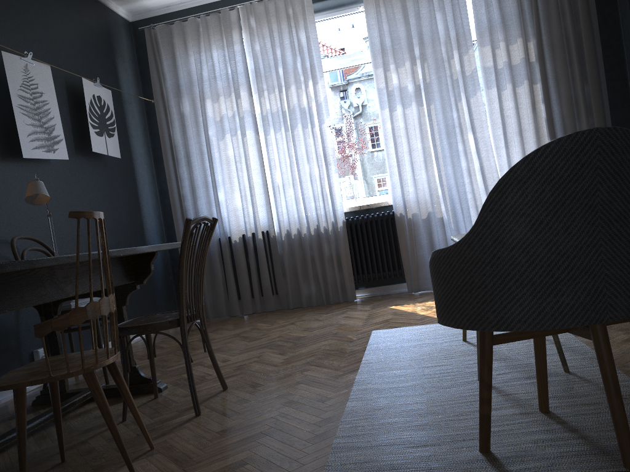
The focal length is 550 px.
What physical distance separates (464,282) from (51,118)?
3307 millimetres

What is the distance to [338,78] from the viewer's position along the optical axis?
17.0 ft

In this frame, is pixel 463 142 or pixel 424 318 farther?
pixel 463 142

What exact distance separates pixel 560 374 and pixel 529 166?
111cm

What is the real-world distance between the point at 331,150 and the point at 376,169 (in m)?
0.55

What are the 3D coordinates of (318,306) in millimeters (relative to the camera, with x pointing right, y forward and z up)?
(36, 4875, -552)

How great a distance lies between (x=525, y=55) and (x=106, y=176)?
141 inches

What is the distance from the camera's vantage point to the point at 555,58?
14.6 feet

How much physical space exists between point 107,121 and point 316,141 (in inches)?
68.3

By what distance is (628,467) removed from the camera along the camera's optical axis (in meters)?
1.30

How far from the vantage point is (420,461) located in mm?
1506

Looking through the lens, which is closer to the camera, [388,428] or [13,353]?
[388,428]

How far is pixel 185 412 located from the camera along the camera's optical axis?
2.30 m

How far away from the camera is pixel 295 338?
140 inches

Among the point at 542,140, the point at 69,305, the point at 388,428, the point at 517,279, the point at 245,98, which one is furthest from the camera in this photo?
the point at 245,98

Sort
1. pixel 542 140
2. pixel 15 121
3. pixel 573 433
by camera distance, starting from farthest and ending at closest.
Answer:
pixel 542 140 > pixel 15 121 > pixel 573 433

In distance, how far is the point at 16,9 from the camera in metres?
3.67

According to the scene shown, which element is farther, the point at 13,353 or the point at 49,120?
the point at 49,120

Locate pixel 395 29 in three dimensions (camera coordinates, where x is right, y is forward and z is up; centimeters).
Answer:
(69, 464, 183)

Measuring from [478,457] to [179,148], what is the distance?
4290 millimetres

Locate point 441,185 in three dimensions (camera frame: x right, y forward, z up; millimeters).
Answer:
(1072, 4624, 504)

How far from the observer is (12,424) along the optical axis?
2.53 metres

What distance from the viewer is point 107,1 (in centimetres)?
486
